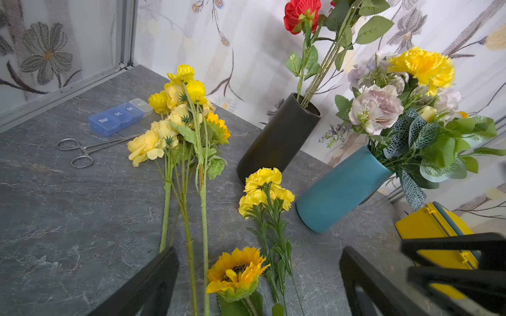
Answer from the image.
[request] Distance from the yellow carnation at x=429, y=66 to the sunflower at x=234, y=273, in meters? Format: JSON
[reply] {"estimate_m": 0.344}
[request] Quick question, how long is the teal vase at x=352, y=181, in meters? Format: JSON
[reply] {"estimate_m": 0.198}
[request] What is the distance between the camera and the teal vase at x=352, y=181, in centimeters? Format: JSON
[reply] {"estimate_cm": 34.4}
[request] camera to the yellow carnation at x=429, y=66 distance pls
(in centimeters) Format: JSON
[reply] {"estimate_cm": 21.6}
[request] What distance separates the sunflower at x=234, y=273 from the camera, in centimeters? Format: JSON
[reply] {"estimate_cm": 22.8}
